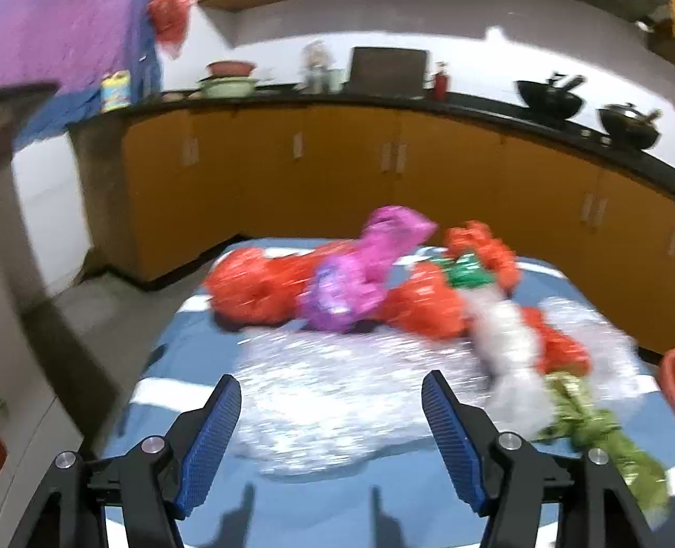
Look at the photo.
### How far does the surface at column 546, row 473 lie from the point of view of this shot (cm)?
5.9

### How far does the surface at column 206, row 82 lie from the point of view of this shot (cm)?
155.3

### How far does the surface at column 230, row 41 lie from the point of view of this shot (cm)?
171.7

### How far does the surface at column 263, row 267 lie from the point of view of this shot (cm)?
29.5

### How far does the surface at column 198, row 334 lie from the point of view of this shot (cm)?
29.8

